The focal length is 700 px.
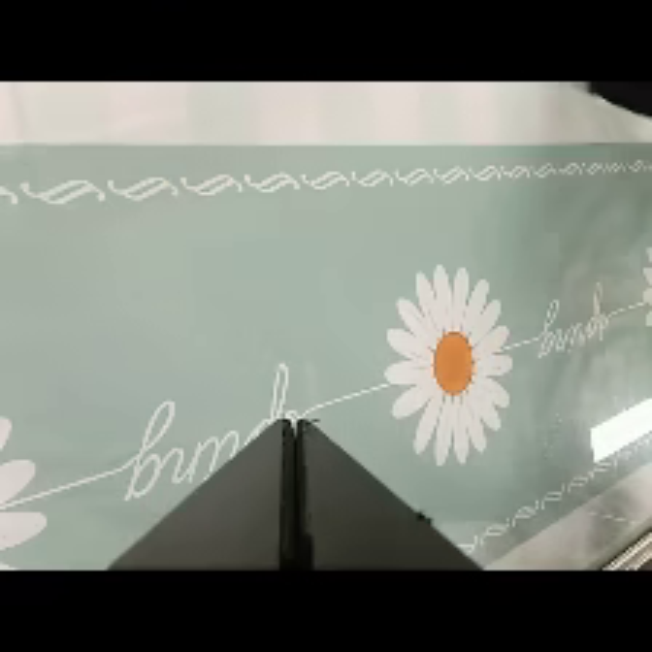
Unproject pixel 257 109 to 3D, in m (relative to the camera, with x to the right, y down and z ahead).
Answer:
(-0.023, -0.111, 0.339)

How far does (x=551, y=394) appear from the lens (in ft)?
1.628

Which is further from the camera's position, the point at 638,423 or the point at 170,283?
the point at 638,423

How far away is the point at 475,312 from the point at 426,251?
0.058 metres

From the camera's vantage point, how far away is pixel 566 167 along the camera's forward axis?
0.514 meters

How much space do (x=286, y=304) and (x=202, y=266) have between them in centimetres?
5.0

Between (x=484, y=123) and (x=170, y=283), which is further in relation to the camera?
(x=484, y=123)

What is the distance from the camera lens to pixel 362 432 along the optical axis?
1.239 feet

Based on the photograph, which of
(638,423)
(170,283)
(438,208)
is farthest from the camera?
(638,423)

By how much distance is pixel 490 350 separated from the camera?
0.452m

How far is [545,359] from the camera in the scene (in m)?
0.493

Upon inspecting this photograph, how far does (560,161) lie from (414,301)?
19.2 centimetres

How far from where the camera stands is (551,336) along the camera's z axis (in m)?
0.498

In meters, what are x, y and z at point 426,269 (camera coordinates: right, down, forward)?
(0.072, -0.040, 0.413)

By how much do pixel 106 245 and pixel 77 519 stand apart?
11.1 cm

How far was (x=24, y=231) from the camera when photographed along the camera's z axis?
268 millimetres

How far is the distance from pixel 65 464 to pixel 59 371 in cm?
3.7

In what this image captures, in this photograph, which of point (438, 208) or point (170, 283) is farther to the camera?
point (438, 208)

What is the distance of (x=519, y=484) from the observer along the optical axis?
47.0 cm

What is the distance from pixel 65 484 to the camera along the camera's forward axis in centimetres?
27.5

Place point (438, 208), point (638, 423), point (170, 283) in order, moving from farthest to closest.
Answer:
1. point (638, 423)
2. point (438, 208)
3. point (170, 283)

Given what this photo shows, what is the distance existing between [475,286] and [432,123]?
10.4 centimetres

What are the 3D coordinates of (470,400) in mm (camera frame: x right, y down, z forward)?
(104, 39, 437)
